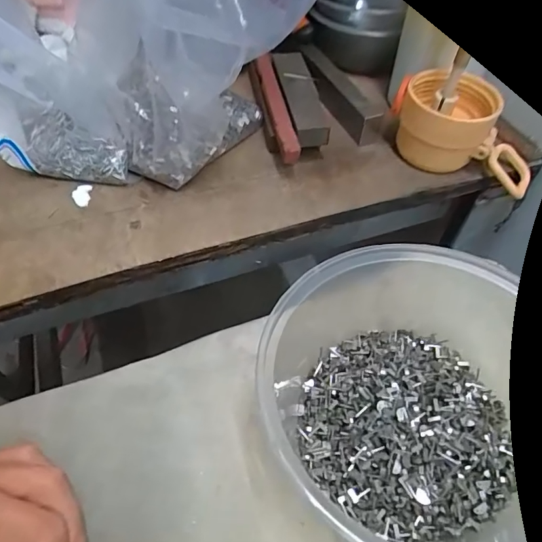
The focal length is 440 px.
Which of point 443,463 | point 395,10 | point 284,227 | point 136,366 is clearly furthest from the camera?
point 395,10

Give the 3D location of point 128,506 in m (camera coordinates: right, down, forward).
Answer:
(-0.067, 0.111, 0.206)

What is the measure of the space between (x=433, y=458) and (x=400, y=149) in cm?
21.6

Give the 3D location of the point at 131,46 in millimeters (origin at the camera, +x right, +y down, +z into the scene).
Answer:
(-90, -146, 287)

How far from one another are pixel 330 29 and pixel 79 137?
0.709ft

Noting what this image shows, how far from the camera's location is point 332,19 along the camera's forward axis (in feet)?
1.192

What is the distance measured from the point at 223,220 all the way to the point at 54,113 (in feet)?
0.508

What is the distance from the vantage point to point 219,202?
0.984ft

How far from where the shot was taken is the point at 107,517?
204 mm

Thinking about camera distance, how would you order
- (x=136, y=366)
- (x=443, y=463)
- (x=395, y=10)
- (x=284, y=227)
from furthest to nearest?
(x=395, y=10), (x=284, y=227), (x=136, y=366), (x=443, y=463)

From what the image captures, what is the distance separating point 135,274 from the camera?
0.889 feet

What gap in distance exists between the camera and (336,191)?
1.015 feet

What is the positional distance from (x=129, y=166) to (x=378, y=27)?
0.228 metres

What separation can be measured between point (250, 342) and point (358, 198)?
0.409 ft

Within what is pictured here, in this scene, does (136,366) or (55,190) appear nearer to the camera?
(136,366)

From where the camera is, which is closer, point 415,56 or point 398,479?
point 398,479

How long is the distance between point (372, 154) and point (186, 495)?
260 millimetres

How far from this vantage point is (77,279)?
26.3 centimetres

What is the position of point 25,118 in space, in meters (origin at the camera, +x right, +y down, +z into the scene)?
(-0.183, -0.114, 0.330)

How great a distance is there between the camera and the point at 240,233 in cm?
28.2

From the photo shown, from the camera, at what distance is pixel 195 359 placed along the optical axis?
26.5 cm

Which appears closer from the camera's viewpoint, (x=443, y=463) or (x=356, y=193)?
(x=443, y=463)

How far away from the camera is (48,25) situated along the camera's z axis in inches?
14.71
